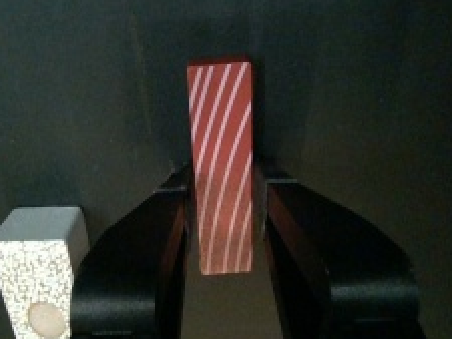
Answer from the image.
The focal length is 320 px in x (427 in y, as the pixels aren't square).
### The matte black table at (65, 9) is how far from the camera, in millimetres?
122 millimetres.

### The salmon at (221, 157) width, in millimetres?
24 millimetres.

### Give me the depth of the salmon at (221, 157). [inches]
5.0 inches.

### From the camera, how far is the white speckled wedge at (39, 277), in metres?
0.136 metres.

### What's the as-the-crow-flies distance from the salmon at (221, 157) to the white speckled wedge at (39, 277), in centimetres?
8.9 centimetres.

